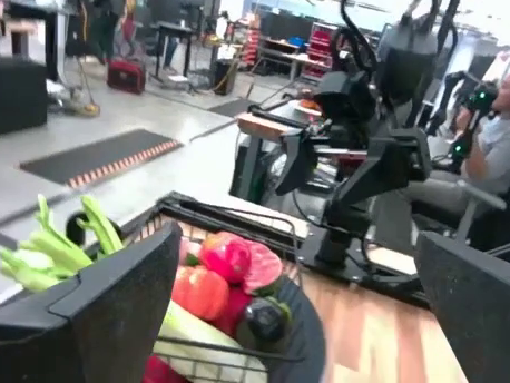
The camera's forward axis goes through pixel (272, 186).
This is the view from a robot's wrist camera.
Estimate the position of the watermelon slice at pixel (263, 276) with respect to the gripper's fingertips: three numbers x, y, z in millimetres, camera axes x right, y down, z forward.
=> (-21, 103, 374)
